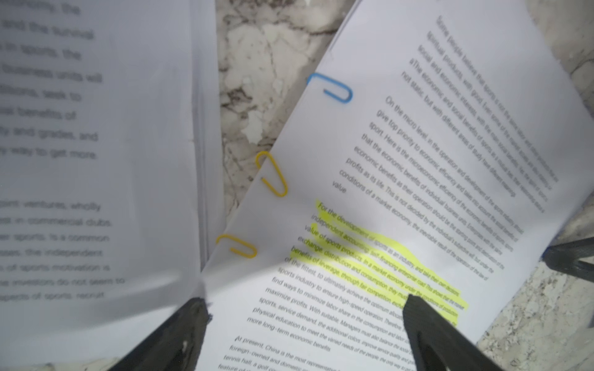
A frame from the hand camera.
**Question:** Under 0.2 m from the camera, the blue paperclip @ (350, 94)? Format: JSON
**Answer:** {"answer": true}

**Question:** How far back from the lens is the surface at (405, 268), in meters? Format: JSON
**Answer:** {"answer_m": 0.130}

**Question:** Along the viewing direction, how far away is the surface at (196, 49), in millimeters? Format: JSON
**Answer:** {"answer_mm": 79}

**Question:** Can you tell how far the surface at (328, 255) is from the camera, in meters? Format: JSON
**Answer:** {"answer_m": 0.115}

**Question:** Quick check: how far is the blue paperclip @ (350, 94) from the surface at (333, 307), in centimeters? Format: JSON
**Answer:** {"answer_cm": 11.1}

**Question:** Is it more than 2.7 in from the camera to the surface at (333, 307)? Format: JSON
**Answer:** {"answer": true}

